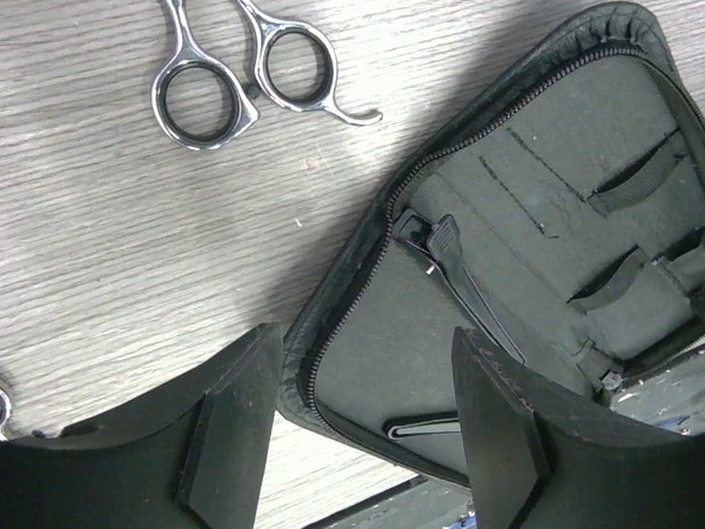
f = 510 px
The scissors @ [272, 27] has a depth from the camera of 145 millimetres.
Lining my fingers up with the scissors @ [272, 27] takes a sideways move of 26 millimetres to the left.
The side offset from the fingertips to the black pouch works out to 79 millimetres to the right.
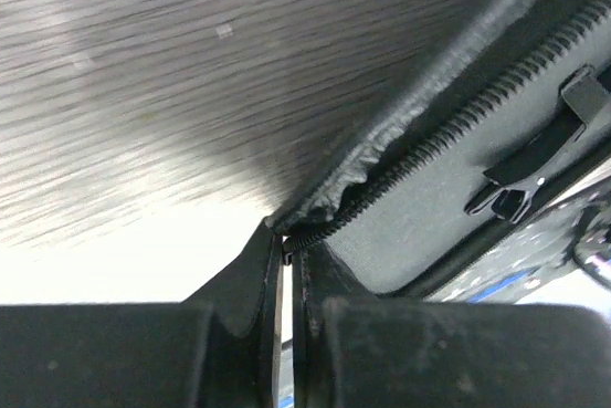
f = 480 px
The black zippered pouch has a depth from the camera of 132 millimetres.
Lining my fingers up with the black zippered pouch takes a sideways move of 62 millimetres to the right.
